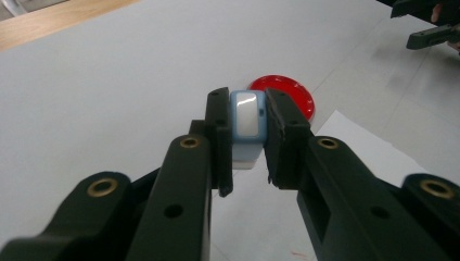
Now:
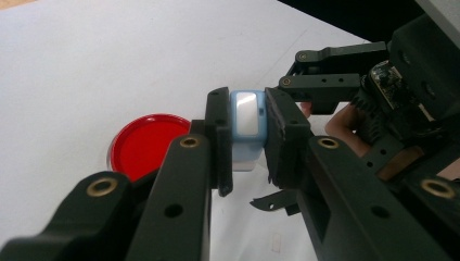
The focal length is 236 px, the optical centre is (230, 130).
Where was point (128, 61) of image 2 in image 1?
[241, 37]
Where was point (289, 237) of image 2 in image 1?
[375, 170]
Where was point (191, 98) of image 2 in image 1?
[292, 68]
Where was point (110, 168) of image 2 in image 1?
hidden
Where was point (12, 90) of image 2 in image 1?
[170, 53]
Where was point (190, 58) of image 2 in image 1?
[286, 37]
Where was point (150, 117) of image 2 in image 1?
[269, 77]
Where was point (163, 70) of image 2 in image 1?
[267, 45]
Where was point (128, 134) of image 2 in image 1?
[256, 87]
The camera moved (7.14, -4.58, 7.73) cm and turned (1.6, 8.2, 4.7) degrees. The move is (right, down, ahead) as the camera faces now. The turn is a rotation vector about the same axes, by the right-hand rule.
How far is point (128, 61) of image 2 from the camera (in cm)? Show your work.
In image 1: (241, 37)
Lens distortion: small
With the camera's turn undone = (241, 37) rotated by (-1.6, -8.2, -4.7) degrees = (200, 45)
Disparity in x = 200 - 128 = 72 px
Pixels from centre = 200 - 230 = -30 px
Depth = (focal length · move right - pixels from centre · move ahead) / disparity = (236 · 7.14 - (-30) · 7.73) / 72 = (1685.04 - (-231.9)) / 72 = 1916.94 / 72 = 26.6 cm
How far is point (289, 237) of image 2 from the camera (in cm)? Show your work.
In image 1: (375, 170)
Lens distortion: small
With the camera's turn undone = (375, 170) rotated by (-1.6, -8.2, -4.7) degrees = (335, 164)
Disparity in y = 164 - 237 = -73 px
Pixels from centre = 164 - 130 = 34 px
Depth = (focal length · move down - pixels from centre · move ahead) / disparity = (236 · (-4.58) - 34 · 7.73) / (-73) = (-1080.88 - 262.82) / (-73) = -1343.7 / (-73) = 18.4 cm
